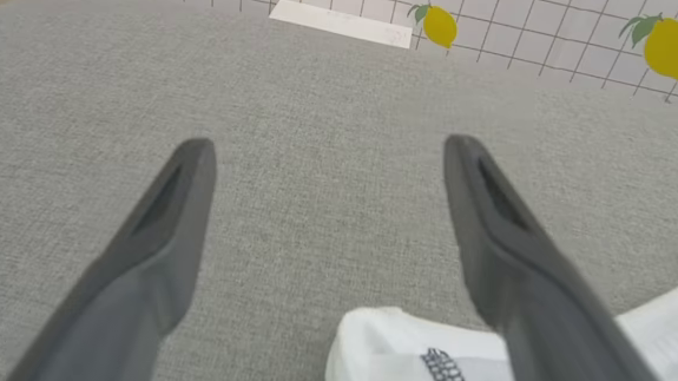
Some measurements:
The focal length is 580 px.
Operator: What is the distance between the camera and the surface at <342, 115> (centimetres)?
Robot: The surface at <342, 115> sits about 32.7 cm away.
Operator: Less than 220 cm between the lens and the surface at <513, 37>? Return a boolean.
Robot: True
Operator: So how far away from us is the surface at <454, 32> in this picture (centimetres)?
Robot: Close to 91.9 cm.
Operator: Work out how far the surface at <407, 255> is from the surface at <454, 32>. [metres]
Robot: Looks like 0.737 m.
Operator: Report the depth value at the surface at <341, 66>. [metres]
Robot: Looks like 0.372 m.
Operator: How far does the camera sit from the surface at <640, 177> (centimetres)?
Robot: 32.8 cm, roughly.
